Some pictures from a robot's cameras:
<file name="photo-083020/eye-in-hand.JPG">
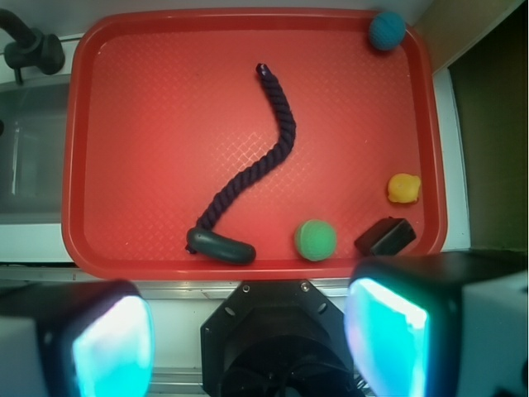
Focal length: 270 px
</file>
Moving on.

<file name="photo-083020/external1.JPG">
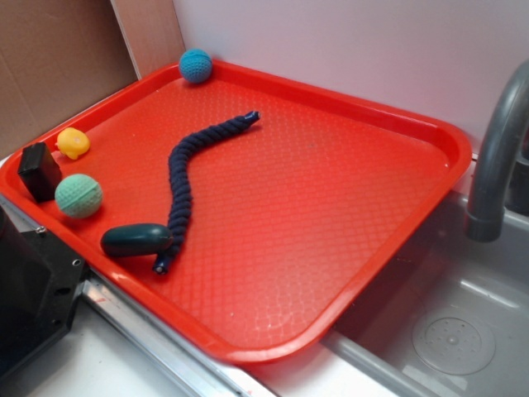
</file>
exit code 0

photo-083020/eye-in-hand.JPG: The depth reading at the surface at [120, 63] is 306 mm.
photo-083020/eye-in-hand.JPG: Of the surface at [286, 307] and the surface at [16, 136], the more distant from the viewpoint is the surface at [16, 136].
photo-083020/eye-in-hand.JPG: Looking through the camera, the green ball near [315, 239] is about 266 mm away.
